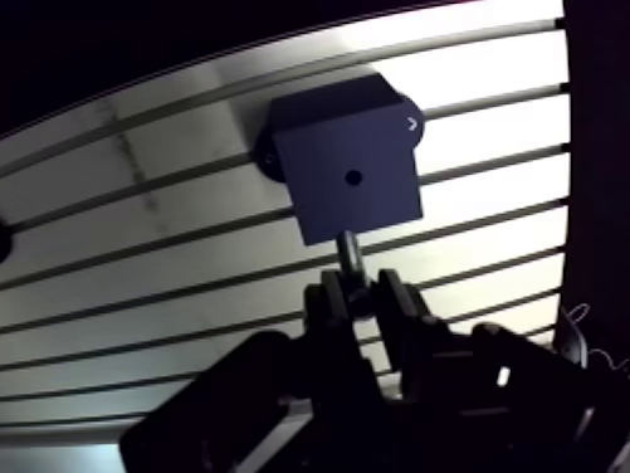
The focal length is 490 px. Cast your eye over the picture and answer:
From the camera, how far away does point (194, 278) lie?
386 millimetres

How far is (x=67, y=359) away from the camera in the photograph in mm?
432

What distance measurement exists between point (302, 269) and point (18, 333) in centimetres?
29.3

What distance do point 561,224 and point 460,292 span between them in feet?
0.361

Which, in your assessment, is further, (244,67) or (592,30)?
(592,30)

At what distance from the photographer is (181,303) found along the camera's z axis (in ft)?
1.309

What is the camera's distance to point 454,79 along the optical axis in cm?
31.3

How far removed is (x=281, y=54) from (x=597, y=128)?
1.505 m

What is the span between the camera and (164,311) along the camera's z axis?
402 mm

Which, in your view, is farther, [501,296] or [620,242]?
[620,242]

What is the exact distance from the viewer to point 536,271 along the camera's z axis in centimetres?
41.1

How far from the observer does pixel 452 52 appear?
303 millimetres

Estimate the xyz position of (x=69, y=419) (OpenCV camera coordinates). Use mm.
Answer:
(-284, 216, 483)

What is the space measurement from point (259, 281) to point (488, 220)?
0.642 feet

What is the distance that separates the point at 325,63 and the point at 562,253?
0.273m

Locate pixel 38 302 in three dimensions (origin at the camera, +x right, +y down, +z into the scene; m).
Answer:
(-0.253, 0.061, 0.388)

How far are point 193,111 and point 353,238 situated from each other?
166 millimetres

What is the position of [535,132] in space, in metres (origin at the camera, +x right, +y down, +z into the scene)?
(0.170, -0.079, 0.338)

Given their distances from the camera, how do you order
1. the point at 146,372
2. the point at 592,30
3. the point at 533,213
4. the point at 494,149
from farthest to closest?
1. the point at 592,30
2. the point at 146,372
3. the point at 533,213
4. the point at 494,149

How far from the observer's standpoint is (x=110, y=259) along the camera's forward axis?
373 mm

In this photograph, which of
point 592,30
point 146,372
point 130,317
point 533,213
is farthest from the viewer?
point 592,30

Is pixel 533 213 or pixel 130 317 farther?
pixel 130 317

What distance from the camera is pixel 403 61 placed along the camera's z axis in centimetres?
30.5
